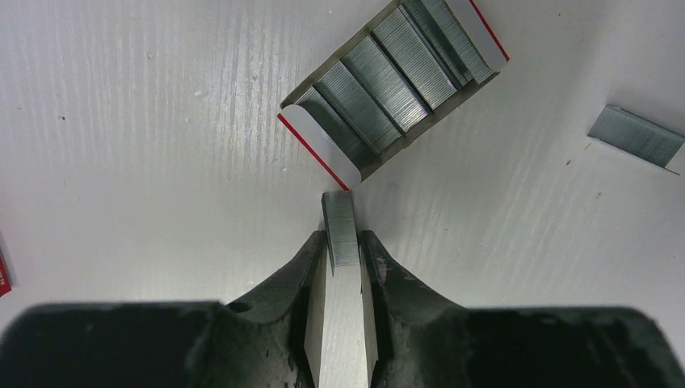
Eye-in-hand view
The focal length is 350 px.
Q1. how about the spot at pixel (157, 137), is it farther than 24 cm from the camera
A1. No

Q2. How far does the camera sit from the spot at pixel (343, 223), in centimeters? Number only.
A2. 14.1

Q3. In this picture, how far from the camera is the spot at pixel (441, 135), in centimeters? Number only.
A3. 13.4

